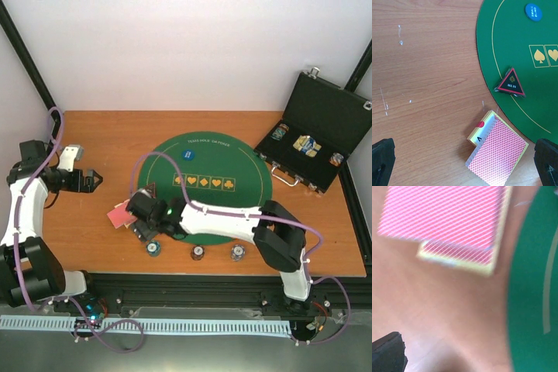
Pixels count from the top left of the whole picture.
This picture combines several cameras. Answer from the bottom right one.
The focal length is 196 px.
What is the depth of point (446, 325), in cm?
17.4
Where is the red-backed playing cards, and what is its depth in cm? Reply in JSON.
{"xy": [443, 215], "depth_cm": 15.4}
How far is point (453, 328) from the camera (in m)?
0.174
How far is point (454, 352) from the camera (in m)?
0.172
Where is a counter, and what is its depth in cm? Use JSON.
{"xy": [374, 297], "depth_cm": 17.7}
